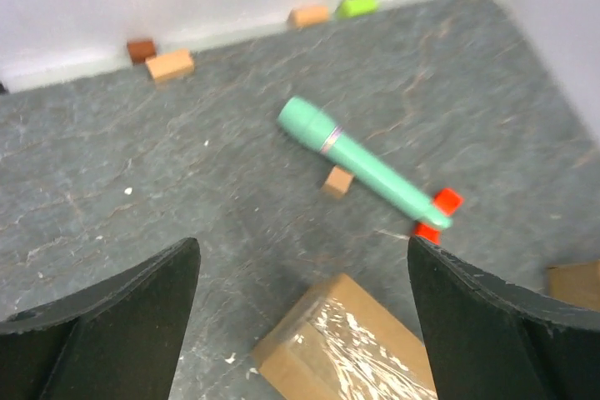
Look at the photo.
lateral correction for the box at (339,353): 0.025 meters to the right.
the box at (339,353) depth value: 0.257 meters.
